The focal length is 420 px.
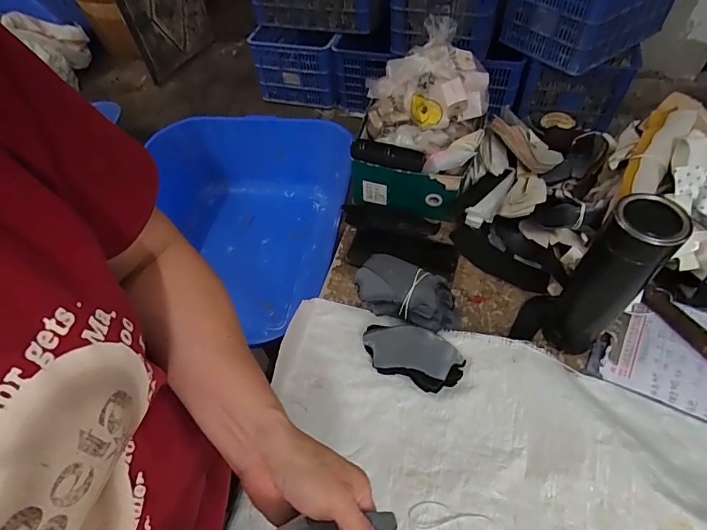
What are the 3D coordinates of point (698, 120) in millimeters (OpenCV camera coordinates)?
(450, -189, 546)

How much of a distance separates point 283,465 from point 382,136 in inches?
21.61

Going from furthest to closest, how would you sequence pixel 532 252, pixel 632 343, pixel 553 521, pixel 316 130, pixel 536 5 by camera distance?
pixel 536 5
pixel 316 130
pixel 532 252
pixel 632 343
pixel 553 521

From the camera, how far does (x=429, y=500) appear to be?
443 millimetres

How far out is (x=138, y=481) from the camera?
0.244 meters

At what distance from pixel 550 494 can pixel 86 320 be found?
46.9 centimetres

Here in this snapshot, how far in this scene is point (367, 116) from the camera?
71.4 cm

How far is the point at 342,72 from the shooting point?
1.874m

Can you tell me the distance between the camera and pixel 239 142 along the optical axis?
1077 mm

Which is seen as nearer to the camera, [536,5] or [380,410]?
[380,410]

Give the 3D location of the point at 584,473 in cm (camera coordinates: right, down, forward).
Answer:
(24.3, 21.9, 44.0)

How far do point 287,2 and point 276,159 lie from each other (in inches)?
45.46

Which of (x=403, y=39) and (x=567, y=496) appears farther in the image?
(x=403, y=39)

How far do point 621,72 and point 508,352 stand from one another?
183.2 cm

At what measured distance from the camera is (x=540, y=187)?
64.1 cm

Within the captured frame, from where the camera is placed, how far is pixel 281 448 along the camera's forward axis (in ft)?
0.937

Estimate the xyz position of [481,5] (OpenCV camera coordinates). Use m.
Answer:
(0.481, -0.977, 1.575)

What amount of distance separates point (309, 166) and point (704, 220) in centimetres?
79.0

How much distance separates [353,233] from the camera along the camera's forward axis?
679mm

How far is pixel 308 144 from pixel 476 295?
2.042ft

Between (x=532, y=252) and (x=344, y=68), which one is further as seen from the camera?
(x=344, y=68)

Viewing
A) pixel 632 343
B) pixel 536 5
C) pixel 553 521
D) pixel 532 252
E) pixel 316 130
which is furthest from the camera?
pixel 536 5

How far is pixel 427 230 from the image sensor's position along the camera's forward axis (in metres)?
0.654
